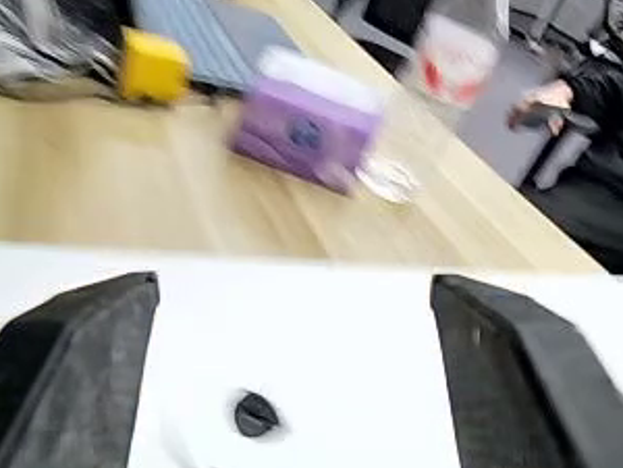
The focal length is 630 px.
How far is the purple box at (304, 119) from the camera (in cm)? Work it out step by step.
Real size ≈ 11.5 cm
Endpoints: (248, 95), (368, 147)
Size in pixels = √((368 - 248)² + (147 - 95)²) = 131 px
Depth = focal length · real size / size in pixels = 630 · 11.5 / 131 = 55.3 cm
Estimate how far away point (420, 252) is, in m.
0.536
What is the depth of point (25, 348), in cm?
6.8
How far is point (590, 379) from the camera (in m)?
0.065
